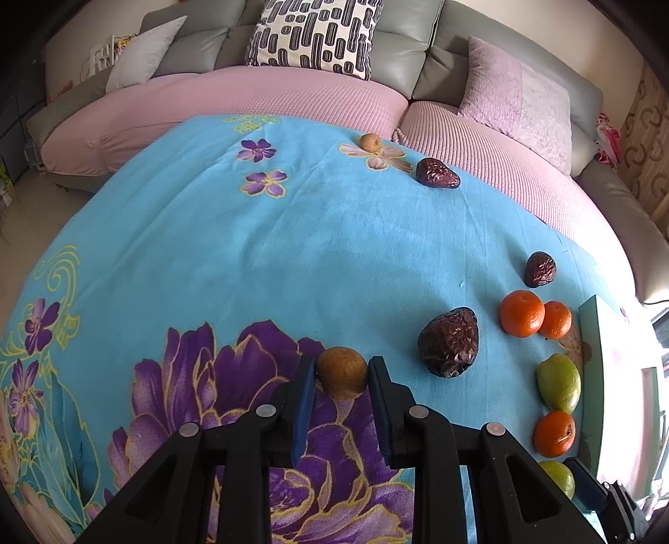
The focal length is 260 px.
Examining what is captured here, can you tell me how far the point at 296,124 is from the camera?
0.890 ft

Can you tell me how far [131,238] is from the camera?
0.490ft

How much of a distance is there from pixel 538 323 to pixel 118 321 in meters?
0.29

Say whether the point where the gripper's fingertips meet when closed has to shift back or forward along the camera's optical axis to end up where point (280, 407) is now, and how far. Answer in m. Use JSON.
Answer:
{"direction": "back", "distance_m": 0.049}

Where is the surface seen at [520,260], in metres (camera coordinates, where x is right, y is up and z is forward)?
(0.189, 0.036, 0.218)

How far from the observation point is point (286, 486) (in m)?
0.10

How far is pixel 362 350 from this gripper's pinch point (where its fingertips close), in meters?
0.02

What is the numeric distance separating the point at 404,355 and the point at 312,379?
64 millimetres

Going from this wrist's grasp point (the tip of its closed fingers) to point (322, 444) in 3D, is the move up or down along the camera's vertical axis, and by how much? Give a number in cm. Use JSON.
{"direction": "down", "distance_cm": 3.9}

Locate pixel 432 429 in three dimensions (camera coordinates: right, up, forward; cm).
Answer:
(2.9, -4.2, 6.9)

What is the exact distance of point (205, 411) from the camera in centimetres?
10.7

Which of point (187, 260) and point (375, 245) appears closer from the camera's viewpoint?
point (187, 260)

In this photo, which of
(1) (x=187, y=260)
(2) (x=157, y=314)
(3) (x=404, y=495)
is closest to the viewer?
(3) (x=404, y=495)

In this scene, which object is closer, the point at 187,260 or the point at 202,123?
the point at 187,260

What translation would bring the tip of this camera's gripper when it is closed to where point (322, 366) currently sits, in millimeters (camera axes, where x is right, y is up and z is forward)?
(-8, 2, -14)

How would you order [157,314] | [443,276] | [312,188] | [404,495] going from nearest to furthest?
1. [404,495]
2. [157,314]
3. [443,276]
4. [312,188]

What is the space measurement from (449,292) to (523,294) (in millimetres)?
63

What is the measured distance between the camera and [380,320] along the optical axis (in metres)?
0.16

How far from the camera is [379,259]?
0.18m

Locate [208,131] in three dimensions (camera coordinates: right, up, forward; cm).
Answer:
(-16.3, 20.4, 24.2)

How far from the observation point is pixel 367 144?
10.19 inches

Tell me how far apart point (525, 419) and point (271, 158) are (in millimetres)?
316

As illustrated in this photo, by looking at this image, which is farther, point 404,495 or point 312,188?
point 312,188

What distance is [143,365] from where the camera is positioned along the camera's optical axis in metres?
0.11

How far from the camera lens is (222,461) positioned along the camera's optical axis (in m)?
0.07

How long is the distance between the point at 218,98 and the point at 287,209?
40.4 cm

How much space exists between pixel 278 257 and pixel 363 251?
6.0 cm
